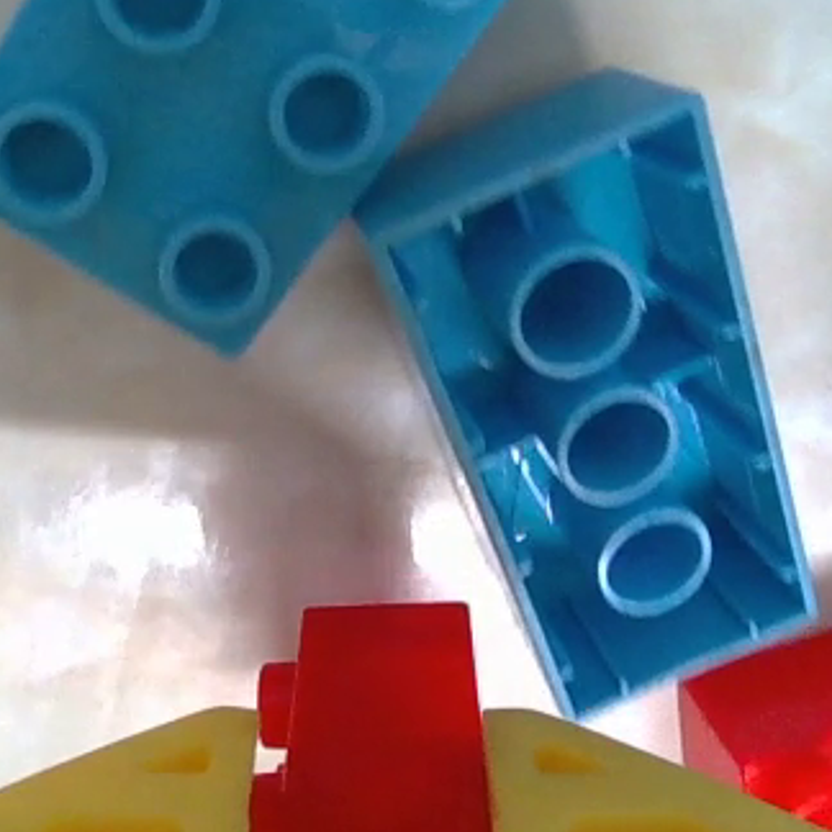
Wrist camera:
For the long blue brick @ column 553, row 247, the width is 3.1 cm.
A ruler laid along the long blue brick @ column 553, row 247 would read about 6.6 cm.
